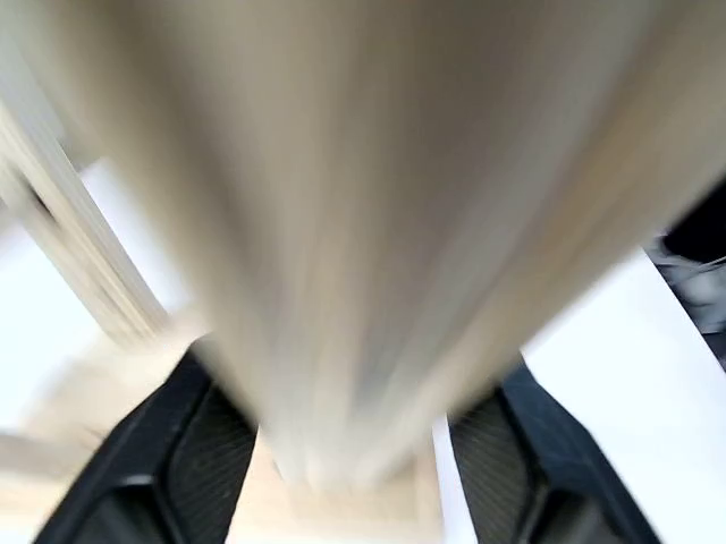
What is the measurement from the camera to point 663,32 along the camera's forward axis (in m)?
0.07

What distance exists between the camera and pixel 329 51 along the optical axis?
0.06 meters

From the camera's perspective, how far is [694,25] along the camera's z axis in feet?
0.24

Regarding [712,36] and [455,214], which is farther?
[712,36]

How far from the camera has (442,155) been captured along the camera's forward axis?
0.167 feet

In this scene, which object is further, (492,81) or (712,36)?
(712,36)

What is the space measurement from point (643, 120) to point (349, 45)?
5.4cm

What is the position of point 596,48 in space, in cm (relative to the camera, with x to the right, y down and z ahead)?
(3.9, -4.1, 5.7)

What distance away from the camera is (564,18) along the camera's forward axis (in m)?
0.06

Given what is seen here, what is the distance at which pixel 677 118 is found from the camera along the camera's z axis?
6.7cm

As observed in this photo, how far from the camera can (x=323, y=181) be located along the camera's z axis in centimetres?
5.5

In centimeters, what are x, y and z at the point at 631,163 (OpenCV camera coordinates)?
(4.8, -2.4, 6.2)

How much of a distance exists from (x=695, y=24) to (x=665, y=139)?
0.109ft

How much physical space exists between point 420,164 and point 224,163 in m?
0.04

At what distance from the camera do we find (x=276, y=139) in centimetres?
5.8

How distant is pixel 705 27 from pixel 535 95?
0.06 meters

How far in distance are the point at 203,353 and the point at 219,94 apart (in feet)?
0.17

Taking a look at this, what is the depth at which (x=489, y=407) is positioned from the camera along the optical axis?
6.5cm

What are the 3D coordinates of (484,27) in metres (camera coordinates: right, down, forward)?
(0.019, -0.043, 0.055)
